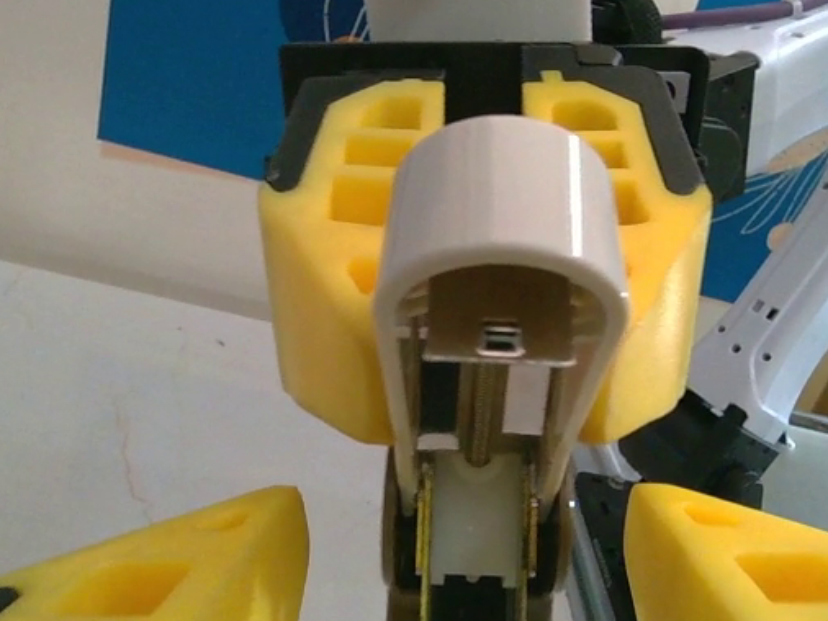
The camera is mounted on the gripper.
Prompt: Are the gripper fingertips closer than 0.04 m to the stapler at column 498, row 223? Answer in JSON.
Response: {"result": false}

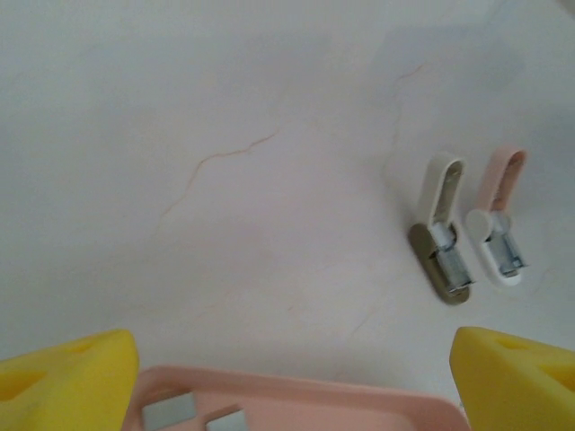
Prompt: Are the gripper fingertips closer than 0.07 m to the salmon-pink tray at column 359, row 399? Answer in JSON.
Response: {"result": false}

